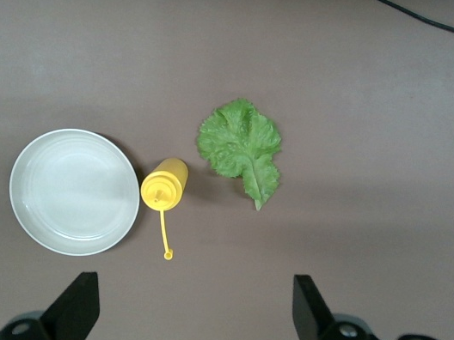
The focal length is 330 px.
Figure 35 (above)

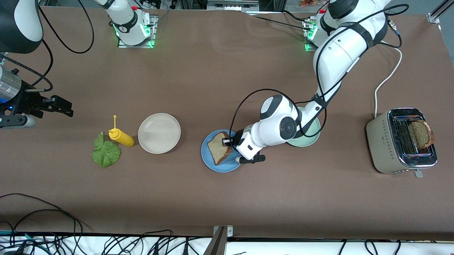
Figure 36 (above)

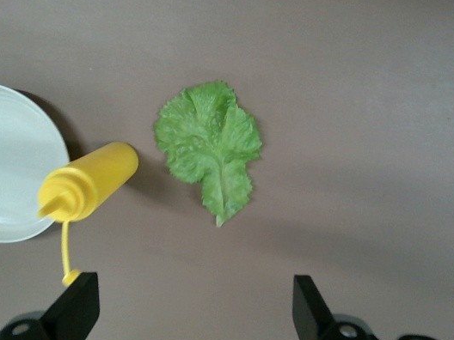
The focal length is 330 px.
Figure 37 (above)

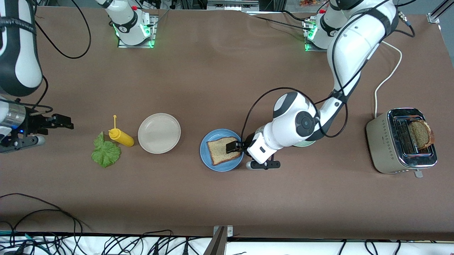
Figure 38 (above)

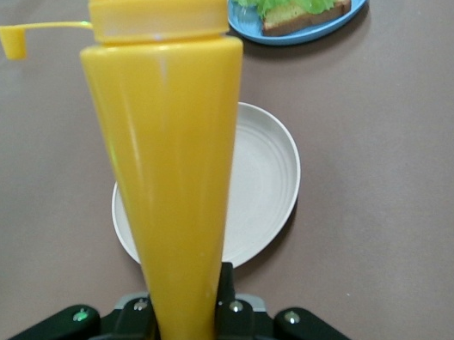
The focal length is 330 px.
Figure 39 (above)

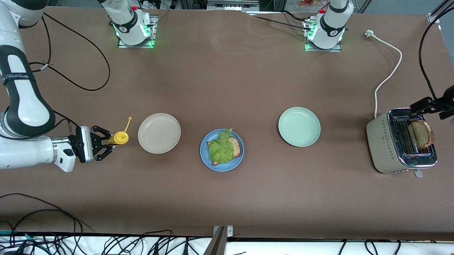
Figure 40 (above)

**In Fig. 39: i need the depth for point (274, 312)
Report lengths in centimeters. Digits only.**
27.5

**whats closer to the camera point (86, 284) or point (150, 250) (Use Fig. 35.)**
point (86, 284)

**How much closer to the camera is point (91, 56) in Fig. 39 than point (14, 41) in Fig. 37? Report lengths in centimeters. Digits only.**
30.0

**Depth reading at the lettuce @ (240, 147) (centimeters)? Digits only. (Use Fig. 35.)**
50.1

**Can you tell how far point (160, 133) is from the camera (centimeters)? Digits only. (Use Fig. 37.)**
38.7

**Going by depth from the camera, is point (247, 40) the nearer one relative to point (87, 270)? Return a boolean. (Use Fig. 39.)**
False

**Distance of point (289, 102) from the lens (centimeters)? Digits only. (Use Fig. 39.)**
38.5

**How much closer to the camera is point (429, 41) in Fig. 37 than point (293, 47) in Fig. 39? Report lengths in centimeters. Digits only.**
7.2

